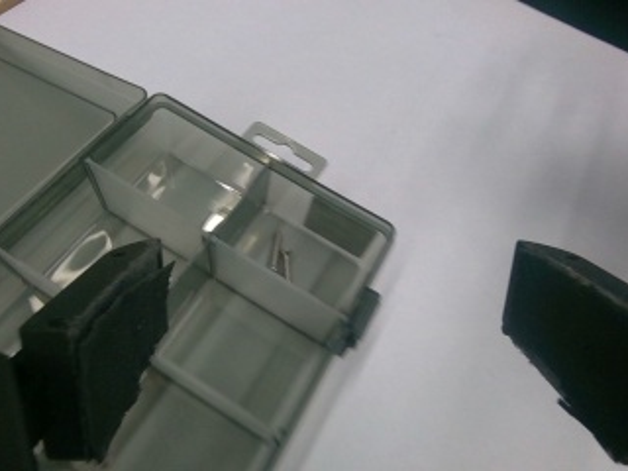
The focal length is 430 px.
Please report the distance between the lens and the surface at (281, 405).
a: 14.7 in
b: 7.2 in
b: 7.2 in
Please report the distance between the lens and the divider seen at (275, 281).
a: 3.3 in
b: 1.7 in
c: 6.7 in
c: 6.7 in
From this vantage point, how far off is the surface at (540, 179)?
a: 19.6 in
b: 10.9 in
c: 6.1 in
b: 10.9 in
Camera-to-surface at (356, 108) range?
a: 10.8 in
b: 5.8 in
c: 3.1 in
a: 10.8 in
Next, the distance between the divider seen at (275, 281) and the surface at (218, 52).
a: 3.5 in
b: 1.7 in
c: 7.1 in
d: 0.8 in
c: 7.1 in
